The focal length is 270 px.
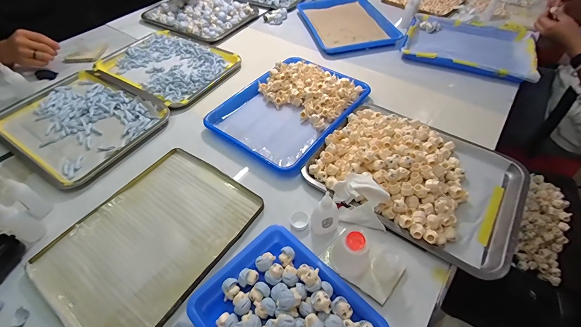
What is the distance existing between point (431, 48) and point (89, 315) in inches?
36.72

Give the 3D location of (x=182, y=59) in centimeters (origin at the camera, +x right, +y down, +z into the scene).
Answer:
(-30.7, -29.3, 77.9)

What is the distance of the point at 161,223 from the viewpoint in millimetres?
461

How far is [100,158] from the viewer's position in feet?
1.820

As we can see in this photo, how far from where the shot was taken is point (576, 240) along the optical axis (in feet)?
2.034

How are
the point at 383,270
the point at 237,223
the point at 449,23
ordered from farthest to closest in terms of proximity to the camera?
the point at 449,23
the point at 237,223
the point at 383,270

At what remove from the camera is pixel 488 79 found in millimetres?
680

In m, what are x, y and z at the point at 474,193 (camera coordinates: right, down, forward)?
(0.324, 0.052, 0.484)

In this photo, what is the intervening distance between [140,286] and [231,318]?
0.146 m

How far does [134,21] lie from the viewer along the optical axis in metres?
0.930

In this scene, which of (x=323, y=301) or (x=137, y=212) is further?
(x=137, y=212)

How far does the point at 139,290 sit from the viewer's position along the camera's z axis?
0.389m

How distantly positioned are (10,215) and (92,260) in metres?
0.152

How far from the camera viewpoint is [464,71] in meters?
0.700

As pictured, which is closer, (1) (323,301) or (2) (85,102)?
(1) (323,301)

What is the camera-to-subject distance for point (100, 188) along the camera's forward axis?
508 mm

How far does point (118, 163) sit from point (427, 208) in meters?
0.575

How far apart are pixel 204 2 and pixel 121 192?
2.371 ft

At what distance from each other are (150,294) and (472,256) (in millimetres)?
472

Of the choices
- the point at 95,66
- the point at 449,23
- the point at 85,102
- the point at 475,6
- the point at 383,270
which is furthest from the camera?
the point at 475,6

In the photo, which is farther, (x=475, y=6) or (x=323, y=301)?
(x=475, y=6)

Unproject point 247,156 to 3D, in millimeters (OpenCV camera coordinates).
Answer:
(-86, -14, 547)

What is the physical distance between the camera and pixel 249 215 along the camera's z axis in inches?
18.31
